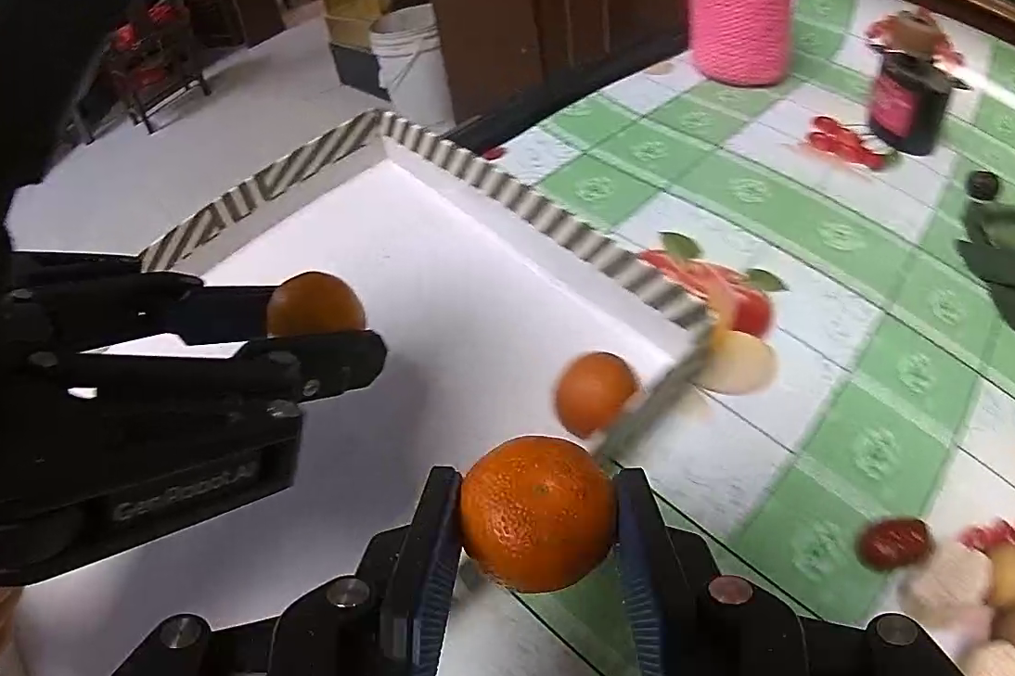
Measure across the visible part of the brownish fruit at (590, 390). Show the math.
Physical size: about 2.4 cm
Endpoints: (565, 370), (618, 414)
Size in pixels = sqrt((618 - 565)^2 + (414 - 370)^2) = 69 px
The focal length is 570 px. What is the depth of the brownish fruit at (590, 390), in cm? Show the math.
Depth = focal length * physical size / size in pixels = 570 * 2.4 / 69 = 19.8 cm
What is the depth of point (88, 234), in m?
1.821
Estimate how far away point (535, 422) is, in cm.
21.2
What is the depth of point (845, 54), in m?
0.404
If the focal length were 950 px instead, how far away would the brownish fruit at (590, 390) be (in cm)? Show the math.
Depth = focal length * physical size / size in pixels = 950 * 2.4 / 69 = 33.0 cm
